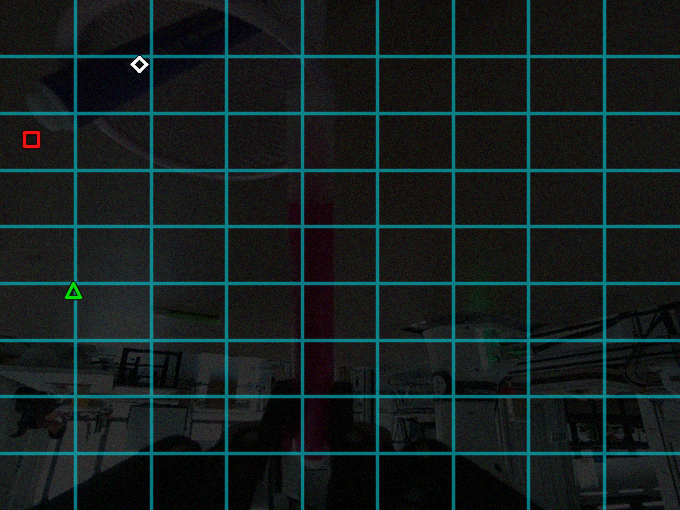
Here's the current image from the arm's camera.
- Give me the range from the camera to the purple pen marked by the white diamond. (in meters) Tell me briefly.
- 0.132 m, roughly.
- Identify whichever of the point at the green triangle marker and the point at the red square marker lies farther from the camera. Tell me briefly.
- The point at the green triangle marker, I'd say.
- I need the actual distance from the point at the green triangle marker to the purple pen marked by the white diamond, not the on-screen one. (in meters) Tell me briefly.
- Around 0.678 m.
